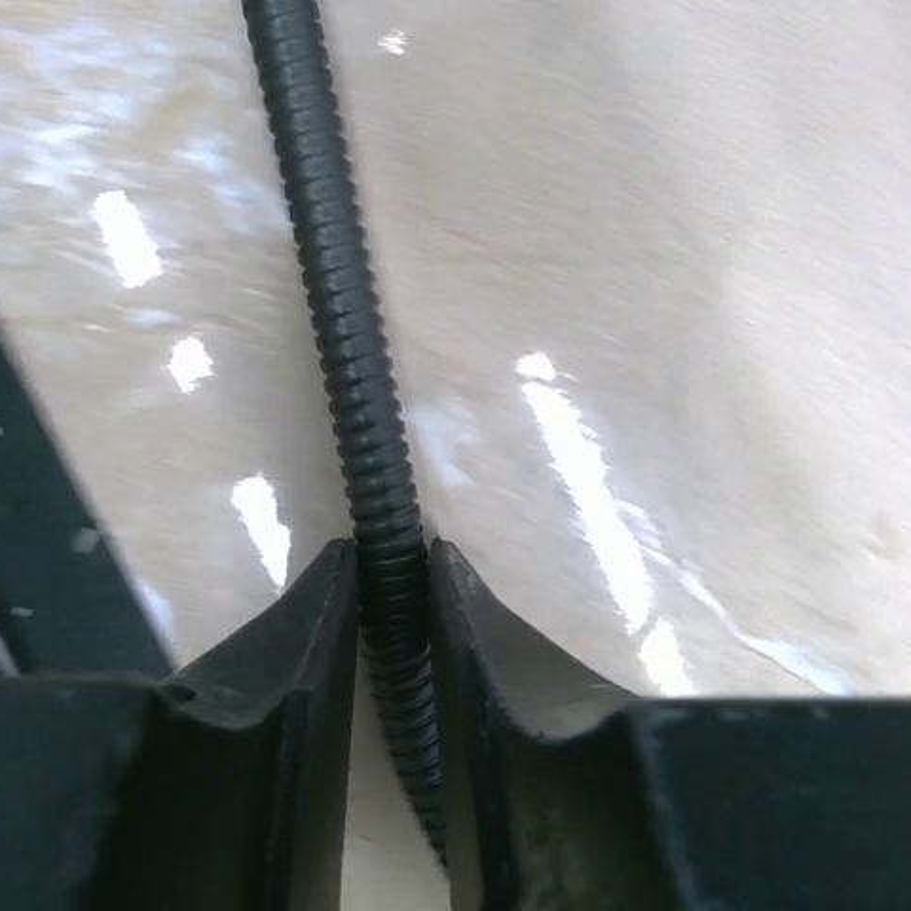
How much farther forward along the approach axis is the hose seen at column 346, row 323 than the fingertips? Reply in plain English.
2.6 centimetres more.
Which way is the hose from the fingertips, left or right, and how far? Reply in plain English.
Roughly 0.8 centimetres to the left for the hose.
